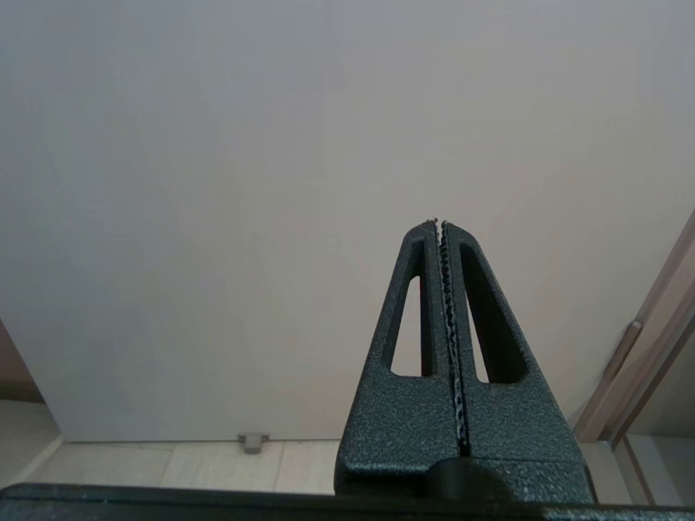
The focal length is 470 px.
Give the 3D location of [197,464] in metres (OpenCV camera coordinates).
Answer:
(-0.259, 0.354, 0.820)

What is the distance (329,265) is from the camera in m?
0.616

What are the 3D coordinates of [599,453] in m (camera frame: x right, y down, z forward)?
(0.497, 0.383, 0.865)

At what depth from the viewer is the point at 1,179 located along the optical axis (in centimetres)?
55.1

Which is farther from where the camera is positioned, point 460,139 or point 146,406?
point 146,406

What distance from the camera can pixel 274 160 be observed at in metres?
0.528

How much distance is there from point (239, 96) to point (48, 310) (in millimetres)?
422

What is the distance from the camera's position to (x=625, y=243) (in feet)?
1.903

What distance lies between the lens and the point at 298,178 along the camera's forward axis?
540 millimetres

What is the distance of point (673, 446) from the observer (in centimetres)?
81.4

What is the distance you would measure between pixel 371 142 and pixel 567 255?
30.7 cm

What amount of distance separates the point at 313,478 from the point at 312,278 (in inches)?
15.40

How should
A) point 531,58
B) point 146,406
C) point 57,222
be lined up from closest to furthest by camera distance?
point 531,58 → point 57,222 → point 146,406

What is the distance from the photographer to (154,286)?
0.640m

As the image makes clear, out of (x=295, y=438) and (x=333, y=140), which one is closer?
(x=333, y=140)

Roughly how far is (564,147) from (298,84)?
0.986 feet

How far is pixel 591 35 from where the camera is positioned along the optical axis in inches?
17.06

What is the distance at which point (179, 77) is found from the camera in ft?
1.569

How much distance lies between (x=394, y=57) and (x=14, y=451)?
2.905 feet

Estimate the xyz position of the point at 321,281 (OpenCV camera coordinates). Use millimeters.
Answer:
(-35, 28, 632)

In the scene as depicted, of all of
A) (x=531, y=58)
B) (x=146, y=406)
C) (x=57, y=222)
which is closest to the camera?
(x=531, y=58)

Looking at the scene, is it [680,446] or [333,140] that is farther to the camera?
[680,446]

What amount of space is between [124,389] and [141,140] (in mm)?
440
